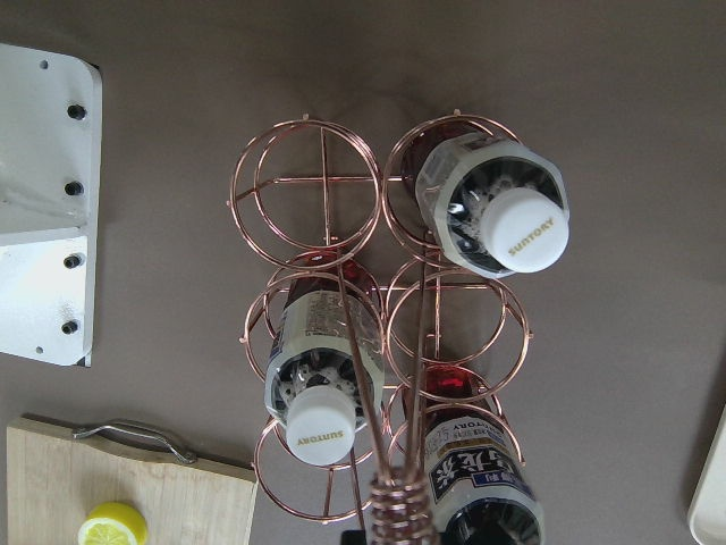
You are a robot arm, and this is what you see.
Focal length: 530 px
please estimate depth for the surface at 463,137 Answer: 12.1 inches
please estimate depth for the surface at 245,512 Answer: 18.5 inches
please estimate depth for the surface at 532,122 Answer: 15.2 inches
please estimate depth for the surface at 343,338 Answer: 11.5 inches
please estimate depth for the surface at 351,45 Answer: 15.1 inches
